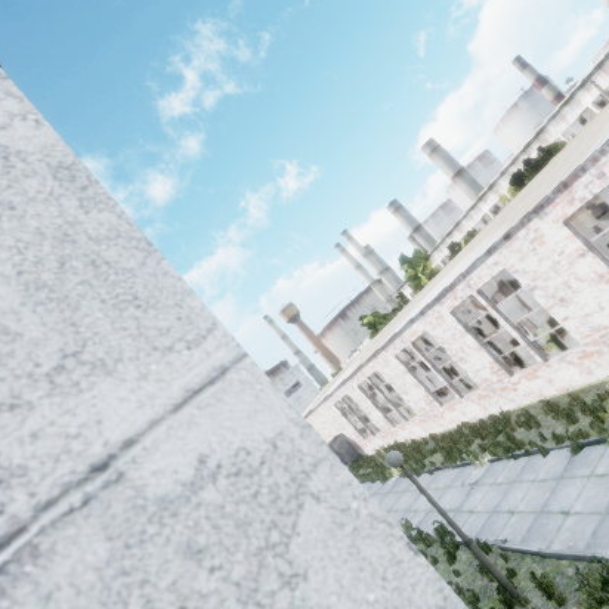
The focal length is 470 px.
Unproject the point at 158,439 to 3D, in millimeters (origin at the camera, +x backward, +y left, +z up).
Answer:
(-908, 254, -241)

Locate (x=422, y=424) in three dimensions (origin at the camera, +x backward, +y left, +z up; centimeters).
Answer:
(-2406, -616, -614)

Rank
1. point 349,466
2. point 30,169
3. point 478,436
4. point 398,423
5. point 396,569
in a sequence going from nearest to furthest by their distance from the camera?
point 396,569 < point 30,169 < point 478,436 < point 398,423 < point 349,466

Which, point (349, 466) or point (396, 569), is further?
point (349, 466)

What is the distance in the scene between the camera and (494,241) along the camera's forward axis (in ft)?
42.5

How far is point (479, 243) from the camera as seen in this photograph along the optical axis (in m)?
16.9

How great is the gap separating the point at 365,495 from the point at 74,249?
0.76 meters

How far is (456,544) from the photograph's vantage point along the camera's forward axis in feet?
39.3

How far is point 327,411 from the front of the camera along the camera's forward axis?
114ft

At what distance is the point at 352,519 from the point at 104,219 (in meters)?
0.79

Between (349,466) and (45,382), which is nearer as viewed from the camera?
(45,382)

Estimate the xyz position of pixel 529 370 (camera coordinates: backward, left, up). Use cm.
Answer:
(-1515, -760, -220)

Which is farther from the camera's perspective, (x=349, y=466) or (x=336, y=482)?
(x=349, y=466)

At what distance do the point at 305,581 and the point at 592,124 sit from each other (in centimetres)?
1652

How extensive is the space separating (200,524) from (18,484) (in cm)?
30

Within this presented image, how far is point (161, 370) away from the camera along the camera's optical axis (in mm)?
954

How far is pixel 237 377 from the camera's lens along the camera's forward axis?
97 cm

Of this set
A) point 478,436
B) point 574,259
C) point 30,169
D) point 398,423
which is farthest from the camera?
point 398,423

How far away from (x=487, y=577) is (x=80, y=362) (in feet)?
36.6

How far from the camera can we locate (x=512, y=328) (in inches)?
576

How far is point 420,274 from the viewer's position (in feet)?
152

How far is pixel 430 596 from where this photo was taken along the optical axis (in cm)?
88

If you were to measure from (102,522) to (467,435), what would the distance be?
19603mm
